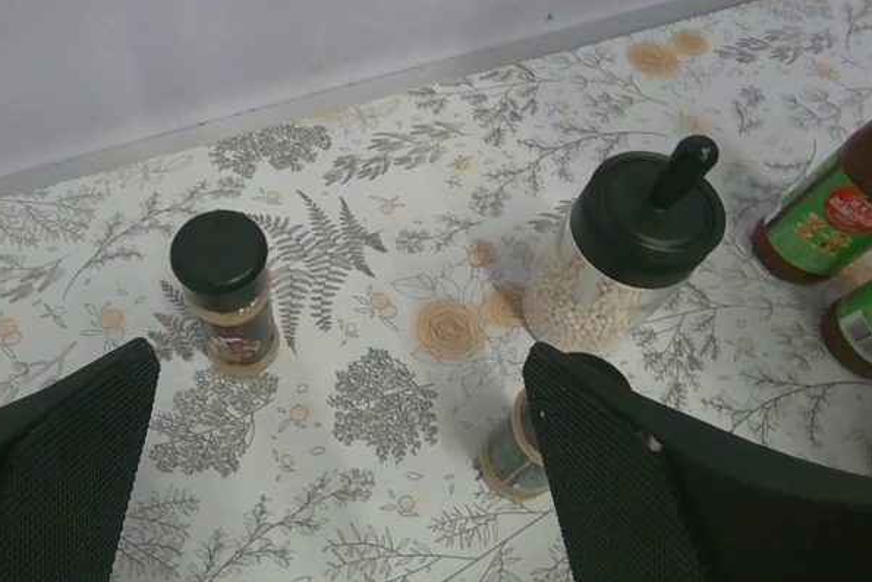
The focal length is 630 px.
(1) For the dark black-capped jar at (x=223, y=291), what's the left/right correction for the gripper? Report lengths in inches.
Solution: Left 2.0 inches
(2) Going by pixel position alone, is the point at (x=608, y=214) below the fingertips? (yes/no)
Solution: No
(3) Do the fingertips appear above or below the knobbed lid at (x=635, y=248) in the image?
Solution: Below
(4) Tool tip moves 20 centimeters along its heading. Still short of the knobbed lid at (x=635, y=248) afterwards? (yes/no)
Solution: No
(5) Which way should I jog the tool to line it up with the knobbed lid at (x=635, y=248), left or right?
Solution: Right
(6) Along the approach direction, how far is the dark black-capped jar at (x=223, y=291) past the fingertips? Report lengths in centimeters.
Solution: 7.9 centimeters
